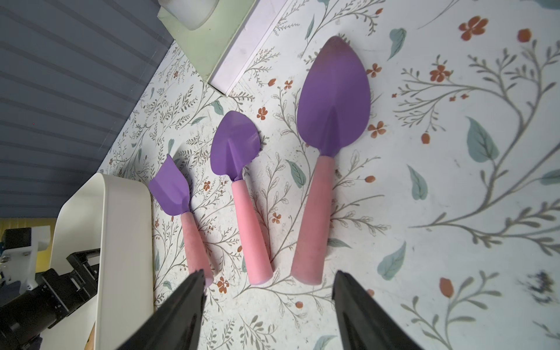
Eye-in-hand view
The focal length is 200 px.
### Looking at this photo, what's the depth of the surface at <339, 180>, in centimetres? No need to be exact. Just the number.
19

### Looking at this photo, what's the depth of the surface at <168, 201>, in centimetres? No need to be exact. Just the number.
32

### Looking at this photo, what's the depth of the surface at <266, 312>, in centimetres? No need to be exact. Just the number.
21

